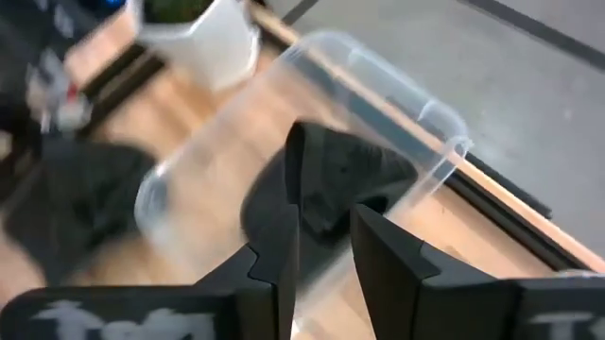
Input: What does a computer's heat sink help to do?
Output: Carry heat away from chips
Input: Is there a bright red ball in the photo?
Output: No, there isn't one.
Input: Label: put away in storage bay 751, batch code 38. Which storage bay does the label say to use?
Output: The label says to use storage bay 751.
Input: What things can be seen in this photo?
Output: There is a clear plastic bin with a dark cloth-like item in it, another dark cloth-like item to the left, a white pot, and dark gripper fingers.
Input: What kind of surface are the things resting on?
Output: They are on a light wood-coloured tabletop.
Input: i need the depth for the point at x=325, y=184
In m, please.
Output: 0.370 metres
